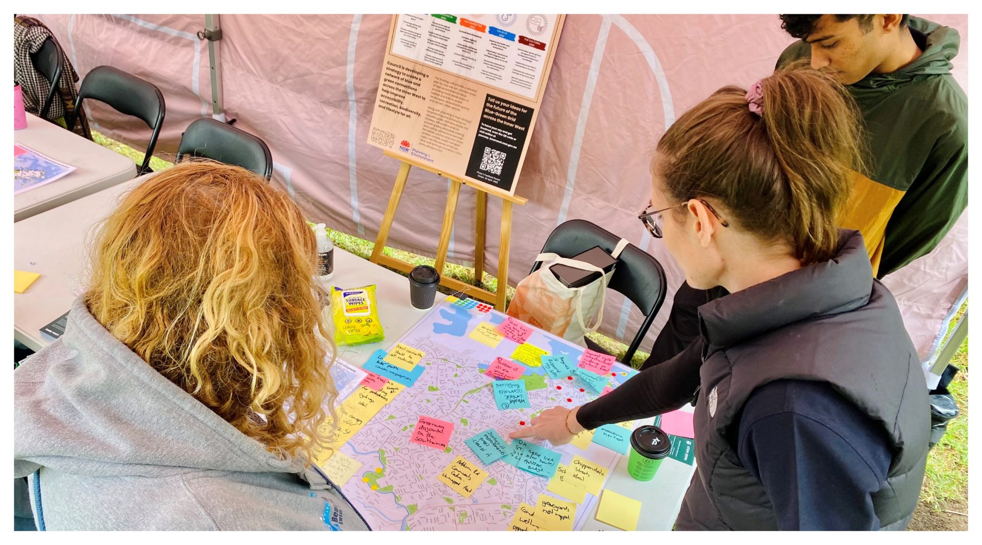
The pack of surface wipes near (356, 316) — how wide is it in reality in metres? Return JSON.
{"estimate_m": 0.15}
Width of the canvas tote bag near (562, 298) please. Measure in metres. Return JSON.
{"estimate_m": 0.31}
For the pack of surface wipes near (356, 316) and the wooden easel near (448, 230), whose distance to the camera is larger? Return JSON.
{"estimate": "wooden easel"}
